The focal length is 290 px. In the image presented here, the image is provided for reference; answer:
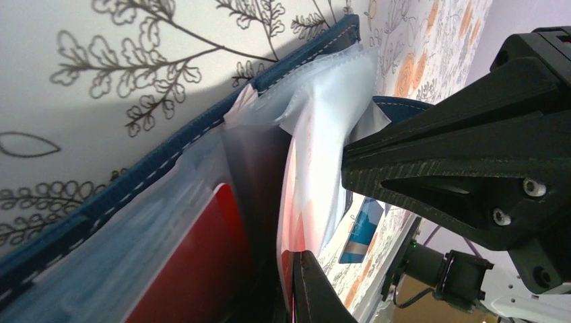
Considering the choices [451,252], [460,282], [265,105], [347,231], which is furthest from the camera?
[451,252]

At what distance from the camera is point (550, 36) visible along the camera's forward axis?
11.9 cm

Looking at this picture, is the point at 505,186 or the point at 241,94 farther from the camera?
the point at 505,186

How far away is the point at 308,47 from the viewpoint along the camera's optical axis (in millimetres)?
83

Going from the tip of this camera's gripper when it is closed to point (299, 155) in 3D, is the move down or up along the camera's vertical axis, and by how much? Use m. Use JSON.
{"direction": "up", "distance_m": 0.036}

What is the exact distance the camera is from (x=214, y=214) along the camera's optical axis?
2.82 inches

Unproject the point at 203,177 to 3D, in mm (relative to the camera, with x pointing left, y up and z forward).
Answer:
(19, -4, 65)

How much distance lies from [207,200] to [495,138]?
94 mm

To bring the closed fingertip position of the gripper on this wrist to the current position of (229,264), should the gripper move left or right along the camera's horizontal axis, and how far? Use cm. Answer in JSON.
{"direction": "left", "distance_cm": 1.8}

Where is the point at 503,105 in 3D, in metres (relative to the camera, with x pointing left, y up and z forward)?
(-0.075, 0.019, 0.100)

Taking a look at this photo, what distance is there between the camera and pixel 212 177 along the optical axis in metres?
0.068

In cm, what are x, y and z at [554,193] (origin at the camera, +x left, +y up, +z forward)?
(-8.8, -1.1, 9.5)

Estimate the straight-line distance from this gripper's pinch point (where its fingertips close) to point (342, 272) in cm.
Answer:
13.9

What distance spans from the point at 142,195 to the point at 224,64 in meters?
0.032

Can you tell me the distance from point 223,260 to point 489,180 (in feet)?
0.364

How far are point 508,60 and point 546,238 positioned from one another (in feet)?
0.243

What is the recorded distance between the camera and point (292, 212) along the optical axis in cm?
9.6

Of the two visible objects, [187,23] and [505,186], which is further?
[505,186]

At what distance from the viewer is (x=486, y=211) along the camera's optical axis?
0.122m

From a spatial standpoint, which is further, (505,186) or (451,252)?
(451,252)

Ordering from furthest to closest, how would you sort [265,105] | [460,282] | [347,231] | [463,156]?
[460,282]
[347,231]
[463,156]
[265,105]

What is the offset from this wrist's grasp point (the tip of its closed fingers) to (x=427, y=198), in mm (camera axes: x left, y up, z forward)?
(-59, 18, 30)

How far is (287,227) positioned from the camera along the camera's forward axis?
9.3 cm

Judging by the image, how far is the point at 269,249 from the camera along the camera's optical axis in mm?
102

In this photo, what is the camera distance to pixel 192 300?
0.073m

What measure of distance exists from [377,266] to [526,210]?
293 millimetres
